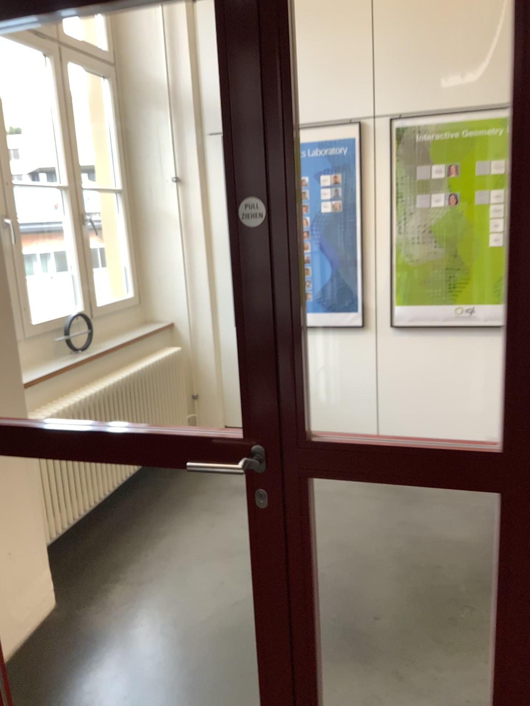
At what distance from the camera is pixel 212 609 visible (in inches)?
97.4

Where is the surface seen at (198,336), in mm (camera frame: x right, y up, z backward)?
(-475, 64, -4328)

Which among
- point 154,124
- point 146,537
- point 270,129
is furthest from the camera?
point 154,124

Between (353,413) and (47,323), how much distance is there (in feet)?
6.90

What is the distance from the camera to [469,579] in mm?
2594

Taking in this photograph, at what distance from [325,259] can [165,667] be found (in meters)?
2.61

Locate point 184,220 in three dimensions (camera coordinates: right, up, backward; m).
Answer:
(-0.56, 0.88, -4.17)

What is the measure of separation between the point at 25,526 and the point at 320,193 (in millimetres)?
2638

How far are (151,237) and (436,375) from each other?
2.20 metres

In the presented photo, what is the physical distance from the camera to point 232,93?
47.8 inches

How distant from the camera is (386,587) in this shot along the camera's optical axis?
2.55 meters

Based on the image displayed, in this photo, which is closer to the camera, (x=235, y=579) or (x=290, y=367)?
(x=290, y=367)

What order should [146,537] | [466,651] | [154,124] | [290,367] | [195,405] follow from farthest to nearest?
[195,405], [154,124], [146,537], [466,651], [290,367]

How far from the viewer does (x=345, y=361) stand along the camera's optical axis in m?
4.06

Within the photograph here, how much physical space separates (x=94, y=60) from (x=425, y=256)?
7.83 feet

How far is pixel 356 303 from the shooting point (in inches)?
156

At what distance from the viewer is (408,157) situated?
365cm

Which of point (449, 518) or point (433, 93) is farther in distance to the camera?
point (433, 93)

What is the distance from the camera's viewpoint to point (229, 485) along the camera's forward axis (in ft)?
12.0

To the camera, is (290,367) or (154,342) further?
(154,342)

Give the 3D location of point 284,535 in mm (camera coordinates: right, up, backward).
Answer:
(50, -459, -1430)

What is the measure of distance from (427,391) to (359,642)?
79.5 inches

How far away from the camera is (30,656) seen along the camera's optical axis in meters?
2.27
